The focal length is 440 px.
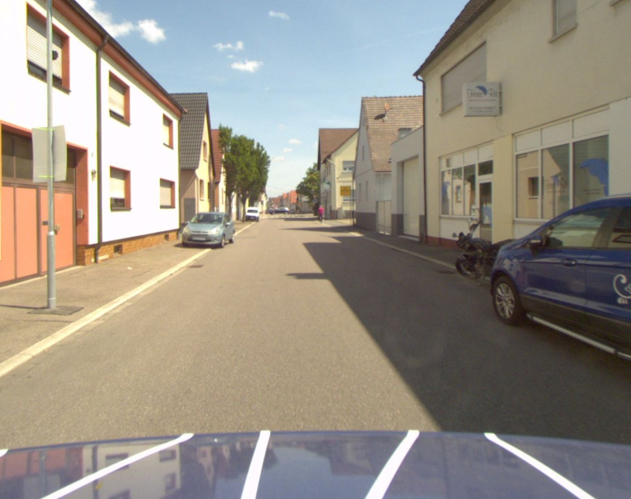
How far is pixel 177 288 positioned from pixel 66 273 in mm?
3628

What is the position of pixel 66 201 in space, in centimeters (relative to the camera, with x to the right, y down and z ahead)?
(-636, -122, 1037)

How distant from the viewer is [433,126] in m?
17.2

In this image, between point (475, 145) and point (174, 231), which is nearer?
point (475, 145)

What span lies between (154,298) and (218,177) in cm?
3188

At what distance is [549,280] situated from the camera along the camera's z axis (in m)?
5.11

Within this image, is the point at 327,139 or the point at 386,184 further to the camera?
the point at 327,139

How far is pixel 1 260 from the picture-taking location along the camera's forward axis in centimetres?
783

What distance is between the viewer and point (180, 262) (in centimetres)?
1358

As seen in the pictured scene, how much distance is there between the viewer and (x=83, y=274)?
34.6 ft

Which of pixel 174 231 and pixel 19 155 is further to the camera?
pixel 174 231

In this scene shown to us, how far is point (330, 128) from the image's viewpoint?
6761 cm

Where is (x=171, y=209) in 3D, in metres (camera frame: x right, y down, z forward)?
(-6.94, -1.94, 19.96)

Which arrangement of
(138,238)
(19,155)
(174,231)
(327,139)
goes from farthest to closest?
(327,139) → (174,231) → (138,238) → (19,155)

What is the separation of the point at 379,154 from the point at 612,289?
25.0 m

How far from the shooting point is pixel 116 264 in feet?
40.6

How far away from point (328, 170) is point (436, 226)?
4482cm

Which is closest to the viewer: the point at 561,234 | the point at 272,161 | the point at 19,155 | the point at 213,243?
the point at 561,234

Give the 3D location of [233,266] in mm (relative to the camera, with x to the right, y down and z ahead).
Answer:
(-2479, 466, 12705)

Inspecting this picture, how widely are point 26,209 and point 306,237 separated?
15.6 m

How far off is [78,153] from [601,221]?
10806 mm

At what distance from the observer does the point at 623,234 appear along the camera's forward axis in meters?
4.25

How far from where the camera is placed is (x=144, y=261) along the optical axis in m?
13.4
